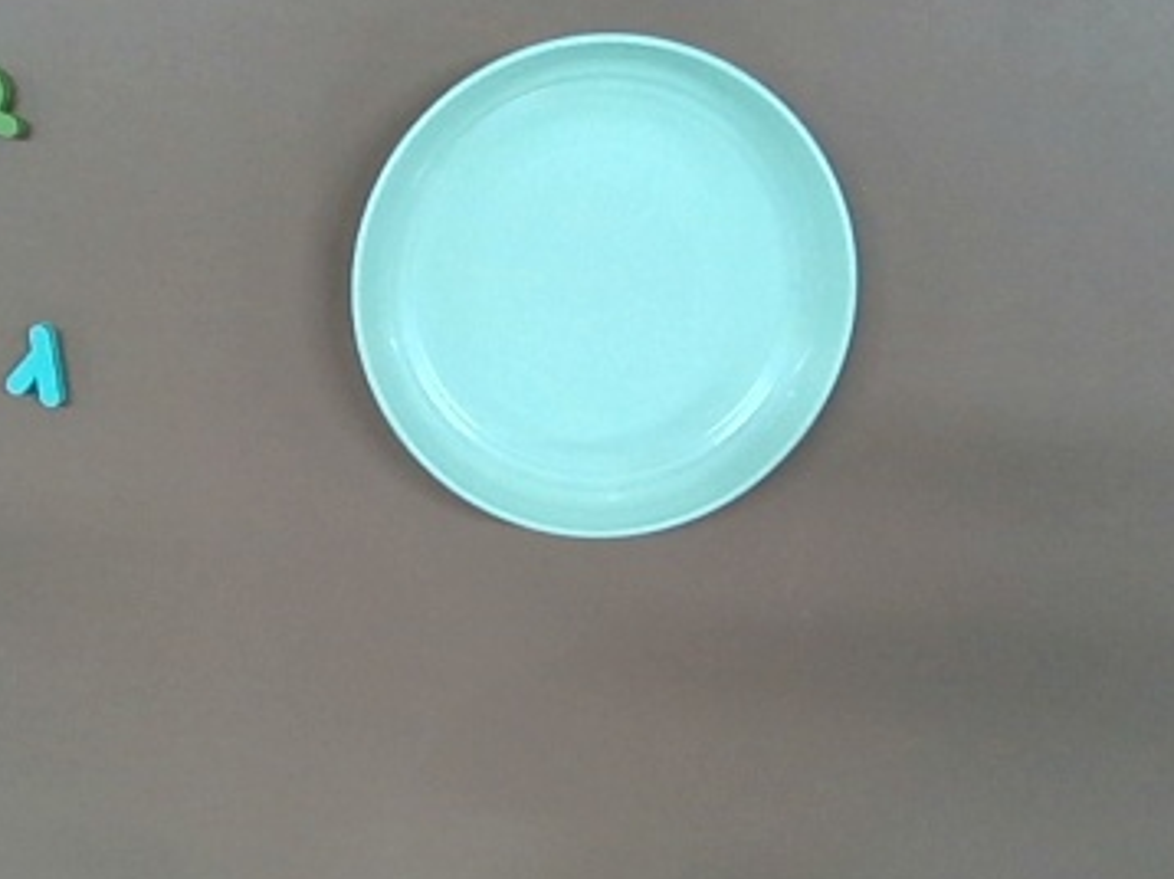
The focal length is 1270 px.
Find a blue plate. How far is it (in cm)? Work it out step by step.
Location: (608, 264)
Endpoints: (355, 286), (854, 286)
Size in pixels = 854 - 355 = 499 px
Physical size ≈ 19.6 cm
Depth = focal length × physical size / size in pixels = 1270 × 19.6 / 499 = 49.9 cm
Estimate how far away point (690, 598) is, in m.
0.565
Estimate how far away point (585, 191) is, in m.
0.509
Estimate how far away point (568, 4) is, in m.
0.492
